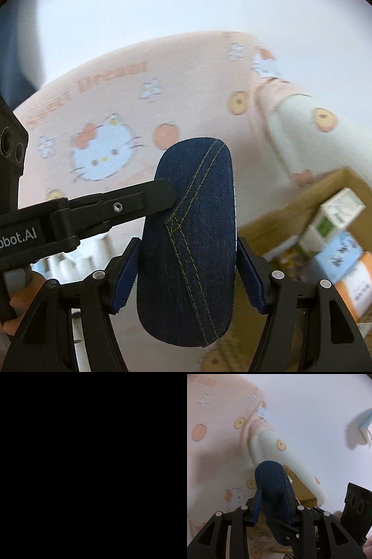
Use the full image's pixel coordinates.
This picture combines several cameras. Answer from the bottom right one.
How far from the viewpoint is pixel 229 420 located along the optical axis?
330 mm

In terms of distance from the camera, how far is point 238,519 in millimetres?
58

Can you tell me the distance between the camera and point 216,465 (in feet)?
1.094

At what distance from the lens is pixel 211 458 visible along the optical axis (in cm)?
30.9

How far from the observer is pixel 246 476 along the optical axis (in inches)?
17.41

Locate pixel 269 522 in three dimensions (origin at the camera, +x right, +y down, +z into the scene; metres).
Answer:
(-0.014, 0.085, 0.113)

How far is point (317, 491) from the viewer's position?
16.56 inches

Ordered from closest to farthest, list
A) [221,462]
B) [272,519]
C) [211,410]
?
[272,519], [211,410], [221,462]

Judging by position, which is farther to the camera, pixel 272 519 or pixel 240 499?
pixel 240 499

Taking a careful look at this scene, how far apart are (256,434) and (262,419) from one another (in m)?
0.103

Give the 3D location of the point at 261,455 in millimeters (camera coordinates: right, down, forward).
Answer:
(-87, -57, 428)

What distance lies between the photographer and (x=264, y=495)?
0.124 m

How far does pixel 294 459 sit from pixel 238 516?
38.0 cm

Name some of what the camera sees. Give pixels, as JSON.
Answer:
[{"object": "white wall", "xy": [318, 416]}]

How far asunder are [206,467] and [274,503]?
0.356m

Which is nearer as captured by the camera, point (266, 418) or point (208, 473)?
point (208, 473)

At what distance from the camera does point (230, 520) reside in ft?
0.196

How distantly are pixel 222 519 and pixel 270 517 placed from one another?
7.7cm
